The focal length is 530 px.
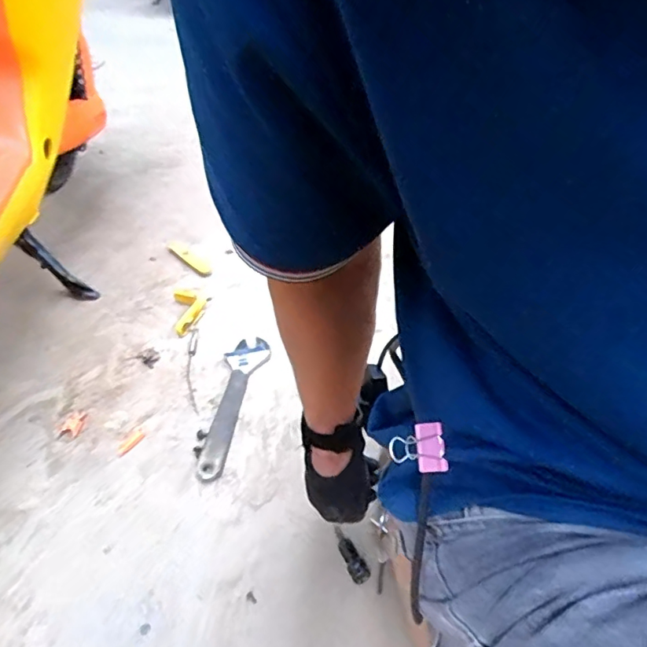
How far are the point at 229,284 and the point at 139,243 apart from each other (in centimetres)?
29.0

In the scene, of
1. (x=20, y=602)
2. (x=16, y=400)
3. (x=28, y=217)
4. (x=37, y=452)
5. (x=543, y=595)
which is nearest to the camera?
(x=543, y=595)

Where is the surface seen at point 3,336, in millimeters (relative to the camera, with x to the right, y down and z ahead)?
(-584, 24, 958)

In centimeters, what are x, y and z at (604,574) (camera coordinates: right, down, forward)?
(12.0, 10.8, 22.5)

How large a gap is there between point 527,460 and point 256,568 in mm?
457

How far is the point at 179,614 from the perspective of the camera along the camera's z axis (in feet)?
1.871

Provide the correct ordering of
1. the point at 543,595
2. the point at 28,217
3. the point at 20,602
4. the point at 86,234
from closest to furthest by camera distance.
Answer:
the point at 543,595, the point at 20,602, the point at 28,217, the point at 86,234

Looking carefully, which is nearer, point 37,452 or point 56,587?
point 56,587

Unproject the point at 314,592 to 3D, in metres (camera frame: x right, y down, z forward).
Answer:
(-0.010, 0.310, 0.599)

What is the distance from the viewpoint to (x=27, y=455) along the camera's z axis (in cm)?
73.4

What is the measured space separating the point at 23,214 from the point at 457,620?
0.938 m

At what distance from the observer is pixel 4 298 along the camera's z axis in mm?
1015

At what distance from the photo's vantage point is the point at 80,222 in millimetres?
1295

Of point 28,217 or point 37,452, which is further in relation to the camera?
point 28,217

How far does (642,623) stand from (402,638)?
1.408 feet

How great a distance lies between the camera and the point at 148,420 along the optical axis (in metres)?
0.796

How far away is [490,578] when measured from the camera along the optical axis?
9.81 inches

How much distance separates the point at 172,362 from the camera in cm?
89.3

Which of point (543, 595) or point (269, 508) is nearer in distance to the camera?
point (543, 595)

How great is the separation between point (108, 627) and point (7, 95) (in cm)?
96.9

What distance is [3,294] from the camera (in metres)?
1.019

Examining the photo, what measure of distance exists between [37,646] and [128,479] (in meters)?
0.215

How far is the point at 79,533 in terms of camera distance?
2.101 ft
